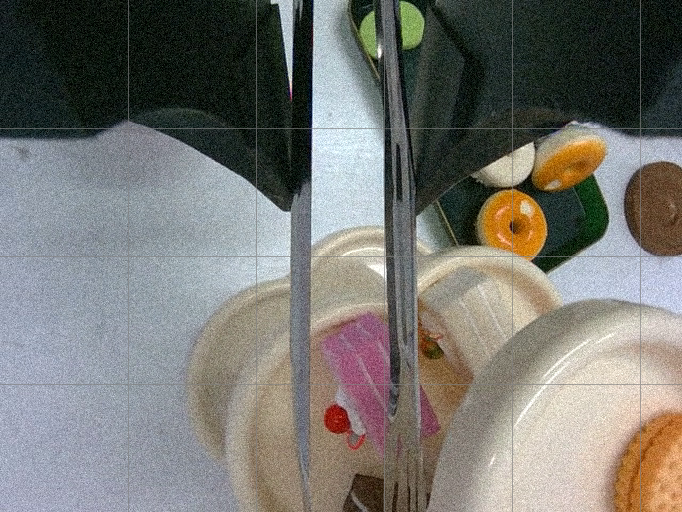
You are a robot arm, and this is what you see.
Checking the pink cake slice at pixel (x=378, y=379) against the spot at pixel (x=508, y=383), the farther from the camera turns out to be the pink cake slice at pixel (x=378, y=379).
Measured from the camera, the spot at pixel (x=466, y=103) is 0.07 metres away.
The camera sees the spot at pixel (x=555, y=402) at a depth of 0.11 metres.
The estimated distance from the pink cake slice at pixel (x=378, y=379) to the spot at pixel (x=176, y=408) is 0.20 metres.
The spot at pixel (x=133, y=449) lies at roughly 0.31 metres from the camera.
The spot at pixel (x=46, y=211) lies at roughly 0.31 metres from the camera.
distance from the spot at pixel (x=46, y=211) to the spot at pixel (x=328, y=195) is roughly 0.22 metres
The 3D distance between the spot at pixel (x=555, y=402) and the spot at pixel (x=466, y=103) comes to 0.09 metres.
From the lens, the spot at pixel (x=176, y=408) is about 0.32 metres away.
